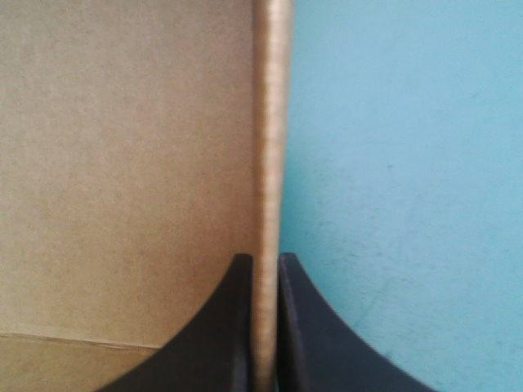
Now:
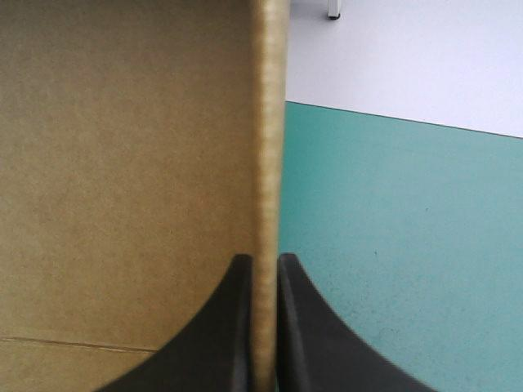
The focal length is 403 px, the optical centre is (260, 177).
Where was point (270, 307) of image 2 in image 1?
moved
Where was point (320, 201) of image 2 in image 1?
[306, 83]
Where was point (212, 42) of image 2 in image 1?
out of view
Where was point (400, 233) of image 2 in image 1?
[423, 136]
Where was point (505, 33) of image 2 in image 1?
out of view
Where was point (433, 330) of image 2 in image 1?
[460, 279]
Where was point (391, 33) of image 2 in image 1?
out of view
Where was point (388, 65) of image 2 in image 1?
out of view
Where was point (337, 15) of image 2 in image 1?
out of view
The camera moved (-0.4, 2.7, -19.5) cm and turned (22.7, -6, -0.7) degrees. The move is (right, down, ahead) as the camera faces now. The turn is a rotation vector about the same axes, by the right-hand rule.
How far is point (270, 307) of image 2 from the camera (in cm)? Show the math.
Match in image 1: it moved, so can't triangulate
Depth by eye ≈ 9.2 cm
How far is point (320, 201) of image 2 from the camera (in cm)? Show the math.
Match in image 1: (306, 83)
Lens distortion: small
Without the rotation = (306, 83) rotated by (-22.7, 6, 0.7) degrees = (349, 246)
Disparity in y = 246 − 201 = 45 px
Pixels from centre = 246 − 177 = 69 px
Depth = (focal length × move down − pixels from centre × move ahead) / disparity = (403 × 2.7 − 69 × (-19.5)) / 45 = (1088.1 − (-1345.5)) / 45 = 2433.6 / 45 = 54.1 cm
